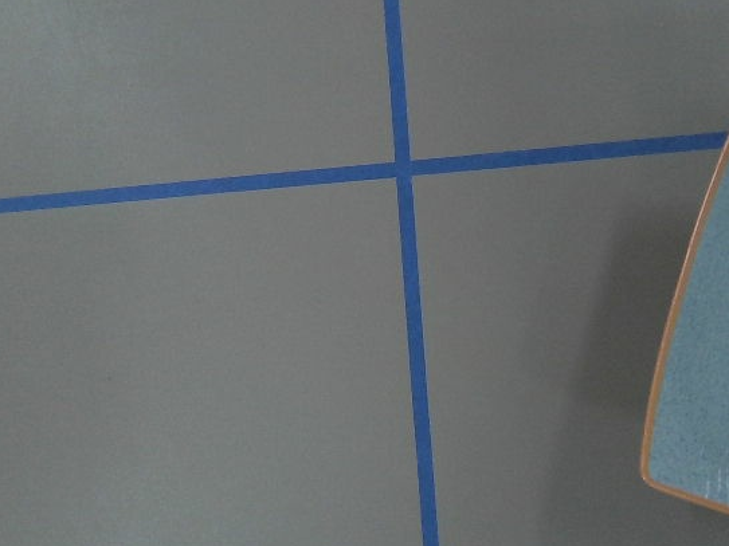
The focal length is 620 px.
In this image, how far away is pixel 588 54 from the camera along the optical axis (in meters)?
0.40

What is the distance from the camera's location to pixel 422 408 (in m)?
0.41

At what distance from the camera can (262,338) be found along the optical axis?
42.1cm

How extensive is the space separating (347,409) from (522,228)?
0.17m

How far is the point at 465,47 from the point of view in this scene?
0.41m

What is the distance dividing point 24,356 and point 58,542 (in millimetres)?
131

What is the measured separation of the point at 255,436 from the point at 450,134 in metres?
0.24

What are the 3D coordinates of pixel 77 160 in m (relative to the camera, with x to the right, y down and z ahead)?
(-0.200, -0.079, 0.436)

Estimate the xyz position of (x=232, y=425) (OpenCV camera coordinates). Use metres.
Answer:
(-0.088, 0.103, 0.422)

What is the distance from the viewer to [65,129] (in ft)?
1.44

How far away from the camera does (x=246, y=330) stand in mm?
422

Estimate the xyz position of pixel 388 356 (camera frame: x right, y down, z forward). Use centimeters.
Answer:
(1.6, 5.5, 41.2)

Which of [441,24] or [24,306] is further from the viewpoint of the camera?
[24,306]

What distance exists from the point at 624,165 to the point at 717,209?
79 mm

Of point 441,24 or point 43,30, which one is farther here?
point 43,30

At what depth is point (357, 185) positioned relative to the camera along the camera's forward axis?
41.6 cm

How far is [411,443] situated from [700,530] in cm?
18.8

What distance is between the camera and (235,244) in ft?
1.39

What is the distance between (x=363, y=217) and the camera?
415 mm

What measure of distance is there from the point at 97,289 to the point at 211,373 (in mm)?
100
